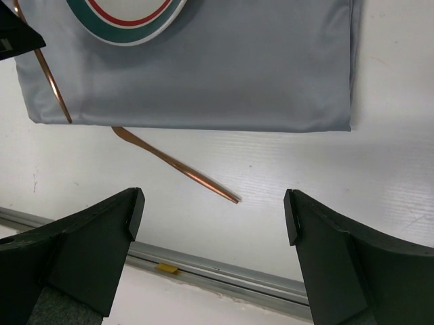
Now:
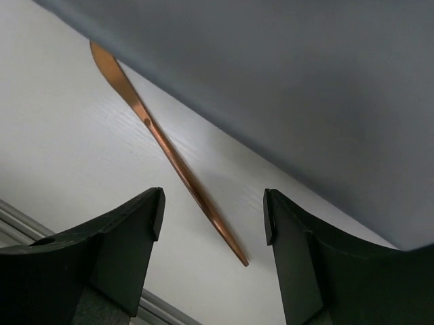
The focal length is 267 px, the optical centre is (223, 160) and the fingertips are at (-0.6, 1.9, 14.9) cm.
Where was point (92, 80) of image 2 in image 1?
[120, 144]
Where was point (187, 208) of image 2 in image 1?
[188, 184]
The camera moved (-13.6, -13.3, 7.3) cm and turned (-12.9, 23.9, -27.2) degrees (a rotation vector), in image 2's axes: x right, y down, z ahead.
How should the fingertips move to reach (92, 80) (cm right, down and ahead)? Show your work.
Same point in image 1: (120, 144)
Lens distortion: small
Corrected for the turn = (120, 144) rotated by (12.9, -23.9, 27.2) degrees = (-7, -30)
Disparity in y = -30 - 80 = -110 px
Pixels from centre = -30 - 160 = -190 px
Depth = (focal length * move down - pixels from centre * move ahead) / disparity = (267 * (-13.3) - (-190) * 7.3) / (-110) = (-3551.1 - (-1387)) / (-110) = -2164.1 / (-110) = 19.7 cm
Right of the camera = (x - centre x) * depth / focal length = (92 - 223) * 19.7 / 267 = -9.7 cm
Down from the camera = (y - centre y) * depth / focal length = (80 - 160) * 19.7 / 267 = -5.9 cm
Offset = (right, down, depth) - fingertips = (-9.7, -5.9, 19.7) - (-0.6, 1.9, 14.9) = (-9.1, -7.8, 4.8) cm
Between the fingers? no
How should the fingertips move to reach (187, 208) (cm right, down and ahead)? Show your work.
Same point in image 1: (188, 184)
Lens distortion: small
Corrected for the turn = (188, 184) rotated by (12.9, -23.9, 27.2) degrees = (70, 72)
Disparity in y = 72 - 208 = -136 px
Pixels from centre = 72 - 160 = -88 px
Depth = (focal length * move down - pixels from centre * move ahead) / disparity = (267 * (-13.3) - (-88) * 7.3) / (-136) = (-3551.1 - (-642.4)) / (-136) = -2908.7 / (-136) = 21.4 cm
Right of the camera = (x - centre x) * depth / focal length = (187 - 223) * 21.4 / 267 = -2.9 cm
Down from the camera = (y - centre y) * depth / focal length = (208 - 160) * 21.4 / 267 = 3.8 cm
Offset = (right, down, depth) - fingertips = (-2.9, 3.8, 21.4) - (-0.6, 1.9, 14.9) = (-2.3, 1.9, 6.5) cm
Between the fingers? no
